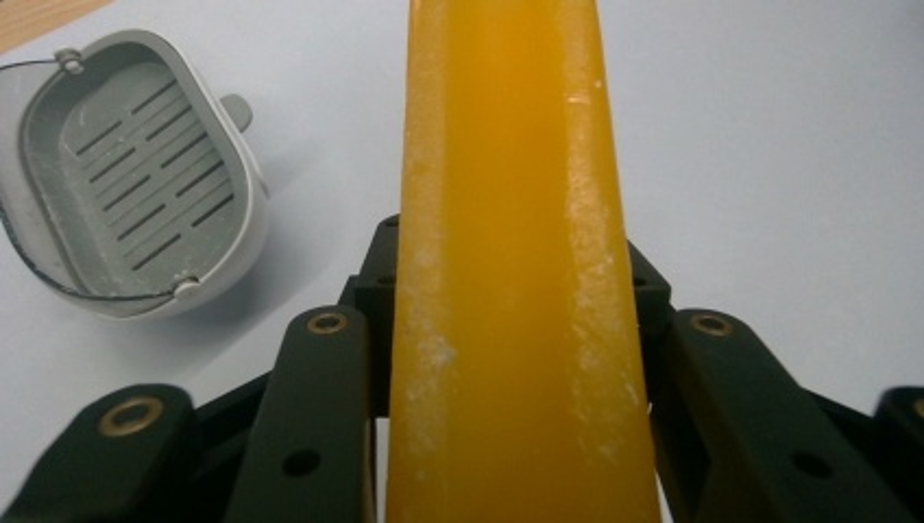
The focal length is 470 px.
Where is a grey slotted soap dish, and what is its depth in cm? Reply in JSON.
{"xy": [134, 201], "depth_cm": 20.4}
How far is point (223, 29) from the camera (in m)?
0.272
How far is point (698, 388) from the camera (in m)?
0.065
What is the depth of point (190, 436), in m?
0.061
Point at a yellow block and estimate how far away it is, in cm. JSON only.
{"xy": [521, 439], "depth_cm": 6.6}
